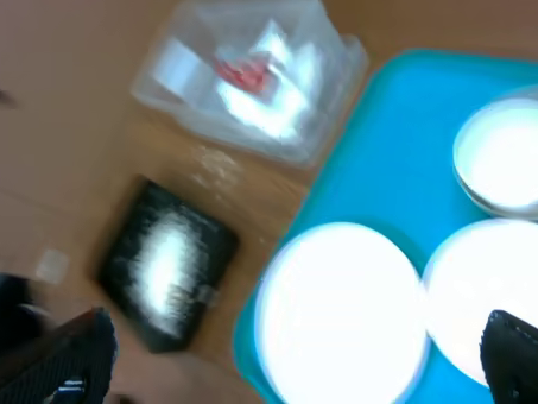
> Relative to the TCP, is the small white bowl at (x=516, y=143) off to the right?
Yes
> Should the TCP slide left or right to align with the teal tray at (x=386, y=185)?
Right
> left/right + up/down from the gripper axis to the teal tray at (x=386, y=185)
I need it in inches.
Right: 3.7 in; down: 3.9 in
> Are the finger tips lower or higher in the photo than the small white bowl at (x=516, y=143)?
Lower
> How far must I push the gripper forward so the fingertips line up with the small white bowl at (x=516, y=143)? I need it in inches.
7.2 in
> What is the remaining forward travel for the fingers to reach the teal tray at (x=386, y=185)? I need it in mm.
306 mm
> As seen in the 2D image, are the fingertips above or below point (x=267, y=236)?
Below
